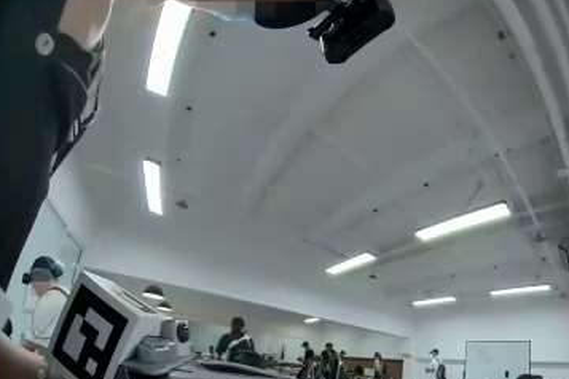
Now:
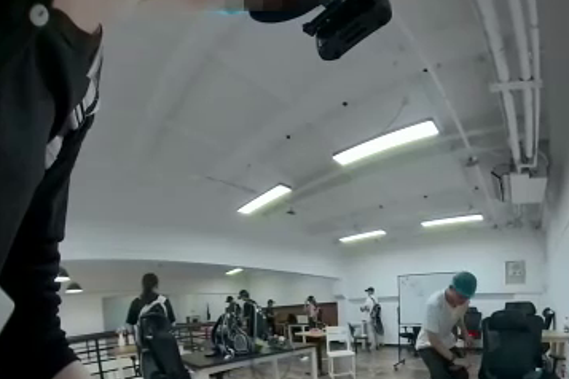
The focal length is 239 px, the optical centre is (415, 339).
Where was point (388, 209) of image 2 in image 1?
[459, 278]
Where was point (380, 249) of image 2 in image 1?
[449, 314]
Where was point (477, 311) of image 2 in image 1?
out of view
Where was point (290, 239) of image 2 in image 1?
[368, 299]
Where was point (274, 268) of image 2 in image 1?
[349, 322]
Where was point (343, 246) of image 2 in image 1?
[415, 309]
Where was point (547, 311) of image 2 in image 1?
out of view
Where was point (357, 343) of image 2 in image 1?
out of view
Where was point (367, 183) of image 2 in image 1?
[442, 255]
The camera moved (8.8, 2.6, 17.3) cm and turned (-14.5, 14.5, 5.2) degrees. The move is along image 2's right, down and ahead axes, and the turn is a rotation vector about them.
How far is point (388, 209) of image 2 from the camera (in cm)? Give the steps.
In image 1: (459, 278)
Lens distortion: too large to triangulate
Depth by eye ≈ 473.4 cm
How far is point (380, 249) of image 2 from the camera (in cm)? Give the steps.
In image 1: (449, 314)
Lens distortion: small
Corrected for the turn = (449, 314) rotated by (14.5, -14.5, -5.2) degrees = (383, 249)
Parallax in x = 383 − 380 = 3 px, too small to triangulate
Depth by eye ≈ 569.4 cm
